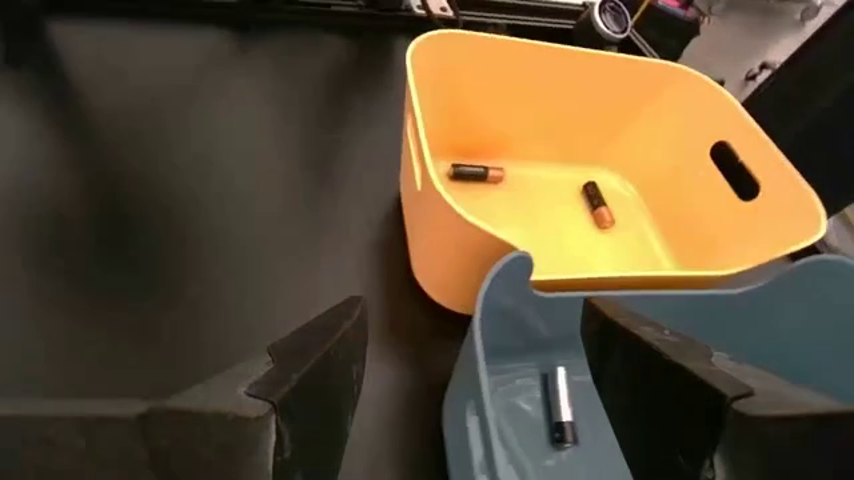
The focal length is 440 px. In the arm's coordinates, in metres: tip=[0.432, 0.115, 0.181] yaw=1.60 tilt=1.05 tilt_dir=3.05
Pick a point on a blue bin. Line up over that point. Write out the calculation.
Blue bin: at (775, 327)
Going straight down, the gripper lands at: (383, 468)
Offset right in the image: about 0.258 m
Offset up in the image: about 0.087 m
Image right, in the arm's axes = (cos(yaw), sin(yaw)) = (cos(1.60), sin(1.60)) = (-0.029, 1.000)
Image up, in the arm's axes = (-sin(yaw), cos(yaw)) = (-1.000, -0.029)
Move = offset right * image right + offset up * image up = 0.258 * (-0.029, 1.000) + 0.087 * (-1.000, -0.029) = (-0.094, 0.255) m
Goal = tip + move = (0.432, 0.115) + (-0.094, 0.255) = (0.338, 0.370) m
Length of the move = sqrt((-0.094)^2 + 0.255^2) = 0.272 m
Already lined up (within 0.02 m)? 0.272 >= 0.02, so no
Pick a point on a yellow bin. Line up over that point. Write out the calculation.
Yellow bin: at (565, 114)
Going straight down, the gripper lands at: (383, 468)
Offset right in the image: about 0.135 m
Offset up in the image: about 0.280 m
Image right, in the arm's axes = (cos(yaw), sin(yaw)) = (cos(1.60), sin(1.60)) = (-0.029, 1.000)
Image up, in the arm's axes = (-sin(yaw), cos(yaw)) = (-1.000, -0.029)
Move = offset right * image right + offset up * image up = 0.135 * (-0.029, 1.000) + 0.280 * (-1.000, -0.029) = (-0.284, 0.127) m
Goal = tip + move = (0.432, 0.115) + (-0.284, 0.127) = (0.148, 0.242) m
Length of the move = sqrt((-0.284)^2 + 0.127^2) = 0.311 m
Already lined up (within 0.02 m)? 0.311 >= 0.02, so no
